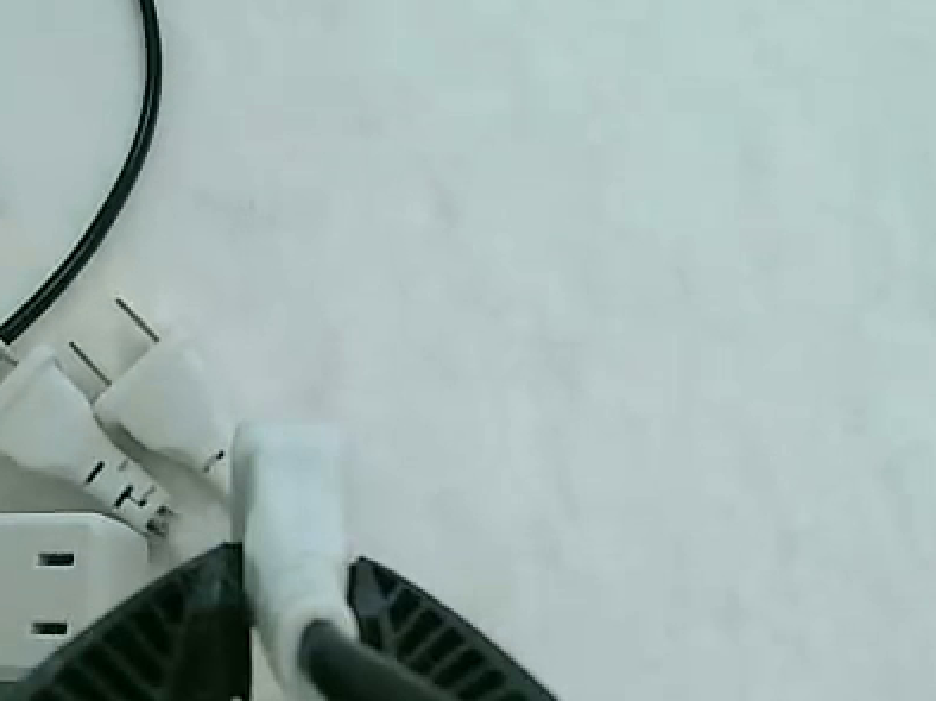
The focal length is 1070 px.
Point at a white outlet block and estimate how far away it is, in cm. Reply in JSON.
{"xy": [1, 590], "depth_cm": 18.6}
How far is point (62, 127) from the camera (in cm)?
23.2
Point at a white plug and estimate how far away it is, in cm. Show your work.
Position in the image: (286, 493)
Endpoints: (246, 563), (351, 555)
Span in pixels = √((351 - 246)² + (563 - 555)²) = 105 px
Actual span ≈ 1.2 cm
Distance from the camera = focal length · actual span / span in pixels = 1070 · 1.2 / 105 = 12.2 cm
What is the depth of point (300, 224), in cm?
21.9
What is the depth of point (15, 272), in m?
0.225
